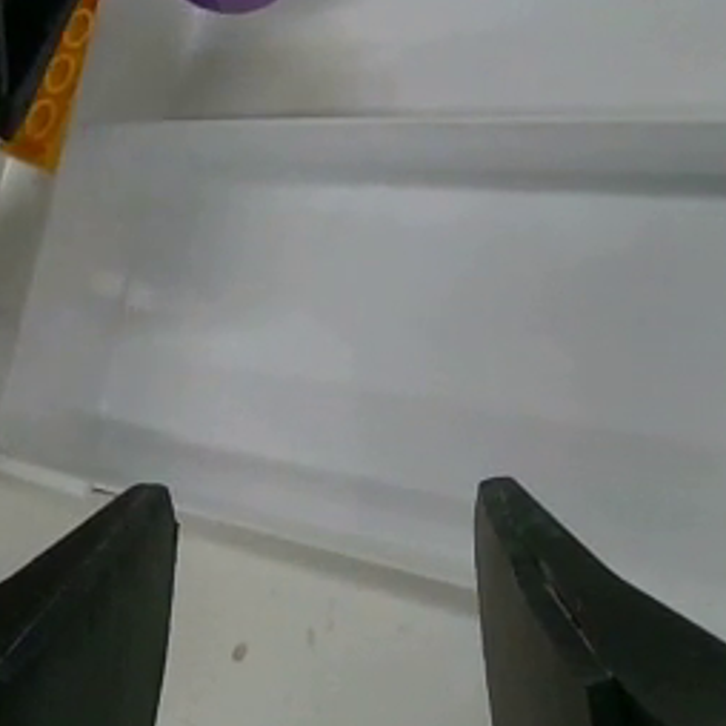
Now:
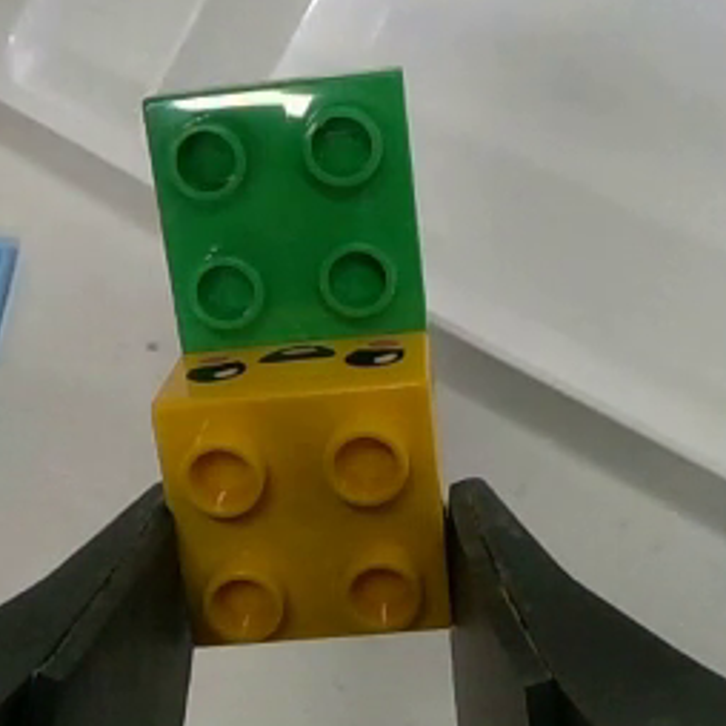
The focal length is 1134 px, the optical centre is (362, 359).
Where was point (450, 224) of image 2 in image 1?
[241, 437]
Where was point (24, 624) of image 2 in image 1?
on the gripper
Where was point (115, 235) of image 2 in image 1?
[37, 518]
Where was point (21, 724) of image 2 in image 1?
on the gripper
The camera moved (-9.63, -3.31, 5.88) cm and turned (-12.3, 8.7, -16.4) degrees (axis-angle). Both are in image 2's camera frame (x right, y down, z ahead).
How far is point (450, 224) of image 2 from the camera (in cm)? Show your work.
Match in image 1: (241, 437)
Lens distortion: small
Without the rotation = (241, 437) rotated by (12.3, -8.7, 16.4) degrees = (79, 129)
Parallax in x = 79 - 450 = -371 px
Pixels from centre = 79 - 362 = -283 px
Depth = (focal length * move right - pixels from centre * move ahead) / parallax = (1134 * (-9.63) - (-283) * 5.88) / (-371) = (-10920.42 - (-1664.04)) / (-371) = -9256.38 / (-371) = 24.9 cm
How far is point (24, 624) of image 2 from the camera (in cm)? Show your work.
Match in image 1: it moves with the camera, so can't triangulate
Depth by eye: about 9.7 cm
